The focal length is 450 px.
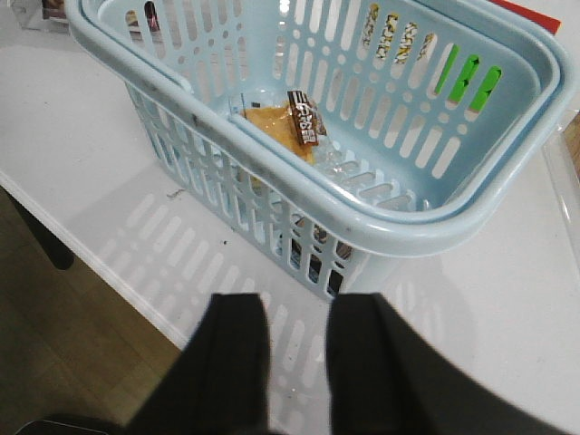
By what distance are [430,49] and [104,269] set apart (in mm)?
339

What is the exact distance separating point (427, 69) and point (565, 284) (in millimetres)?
238

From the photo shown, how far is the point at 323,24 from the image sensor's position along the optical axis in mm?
422

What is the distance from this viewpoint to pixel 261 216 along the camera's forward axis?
1.123 ft

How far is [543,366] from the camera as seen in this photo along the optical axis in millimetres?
374

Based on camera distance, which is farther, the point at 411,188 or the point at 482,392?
the point at 411,188

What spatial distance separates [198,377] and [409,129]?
0.40 m

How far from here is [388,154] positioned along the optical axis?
1.516ft

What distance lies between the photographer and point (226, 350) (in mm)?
87

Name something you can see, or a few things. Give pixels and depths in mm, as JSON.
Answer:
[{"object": "bread", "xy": [277, 122], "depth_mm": 427}]

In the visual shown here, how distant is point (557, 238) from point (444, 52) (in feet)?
0.73

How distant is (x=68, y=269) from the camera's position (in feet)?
4.15

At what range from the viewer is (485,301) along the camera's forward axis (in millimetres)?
403

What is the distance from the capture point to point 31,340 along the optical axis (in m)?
1.15

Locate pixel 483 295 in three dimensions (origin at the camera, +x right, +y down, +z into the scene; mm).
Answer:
(177, 80, 406)

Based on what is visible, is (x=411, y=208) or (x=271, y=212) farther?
(x=411, y=208)

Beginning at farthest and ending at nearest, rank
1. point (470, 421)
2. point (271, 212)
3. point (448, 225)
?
point (271, 212)
point (448, 225)
point (470, 421)

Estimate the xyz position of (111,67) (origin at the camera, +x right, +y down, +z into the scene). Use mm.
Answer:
(-113, -90, 289)
